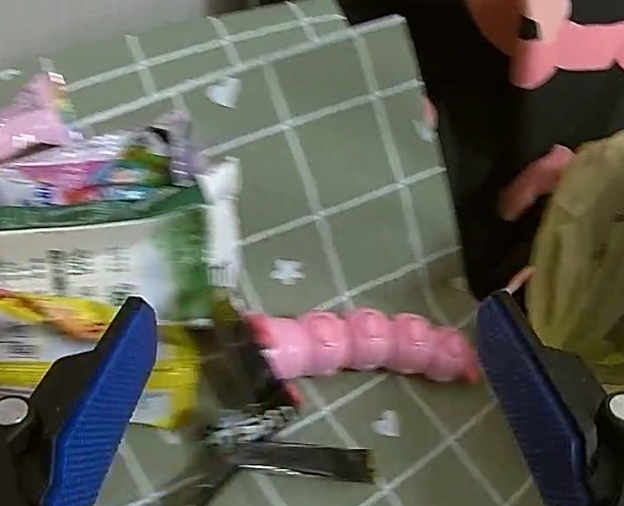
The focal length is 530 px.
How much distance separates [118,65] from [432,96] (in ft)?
0.635

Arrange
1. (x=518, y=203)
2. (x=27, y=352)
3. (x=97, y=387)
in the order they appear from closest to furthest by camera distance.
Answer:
1. (x=97, y=387)
2. (x=27, y=352)
3. (x=518, y=203)

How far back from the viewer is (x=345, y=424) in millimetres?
252

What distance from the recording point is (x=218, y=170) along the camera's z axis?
231mm

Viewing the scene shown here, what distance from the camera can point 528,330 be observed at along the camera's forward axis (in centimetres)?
9.6

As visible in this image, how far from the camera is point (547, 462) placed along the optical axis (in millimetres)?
78

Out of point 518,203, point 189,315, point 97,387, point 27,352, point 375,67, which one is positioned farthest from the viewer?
point 518,203

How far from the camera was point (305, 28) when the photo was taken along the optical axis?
28.0cm

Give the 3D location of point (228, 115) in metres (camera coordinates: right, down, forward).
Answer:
(-0.041, -0.067, 0.253)

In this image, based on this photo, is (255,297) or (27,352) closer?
(27,352)

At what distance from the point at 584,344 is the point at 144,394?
20.6 cm

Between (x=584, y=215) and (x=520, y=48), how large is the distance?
0.107m

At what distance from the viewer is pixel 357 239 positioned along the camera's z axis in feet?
0.939

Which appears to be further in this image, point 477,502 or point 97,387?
point 477,502

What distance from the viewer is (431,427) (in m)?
0.264

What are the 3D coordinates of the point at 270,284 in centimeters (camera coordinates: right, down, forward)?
(-2.2, 1.7, 28.0)

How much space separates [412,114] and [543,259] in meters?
0.104

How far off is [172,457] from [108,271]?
0.085 meters

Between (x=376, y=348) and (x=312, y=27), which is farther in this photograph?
(x=312, y=27)

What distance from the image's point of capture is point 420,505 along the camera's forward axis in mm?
234

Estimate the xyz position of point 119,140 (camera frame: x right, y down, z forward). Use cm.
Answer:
(-9.2, -5.2, 23.7)

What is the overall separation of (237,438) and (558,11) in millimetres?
290

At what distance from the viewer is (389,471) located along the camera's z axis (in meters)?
0.241
